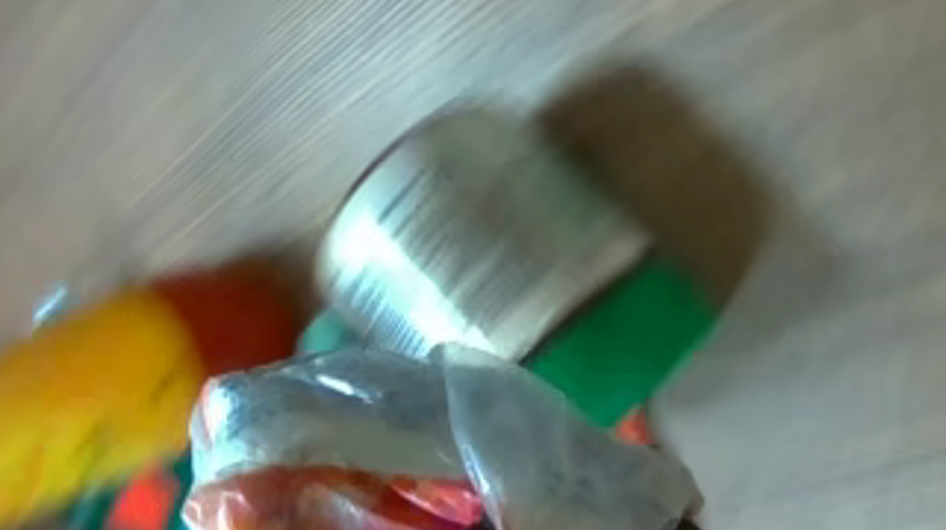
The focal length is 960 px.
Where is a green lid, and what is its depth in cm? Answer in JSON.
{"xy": [608, 357], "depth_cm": 21.4}
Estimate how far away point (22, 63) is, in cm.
39.8
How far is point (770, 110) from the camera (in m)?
0.24
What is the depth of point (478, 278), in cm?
21.7
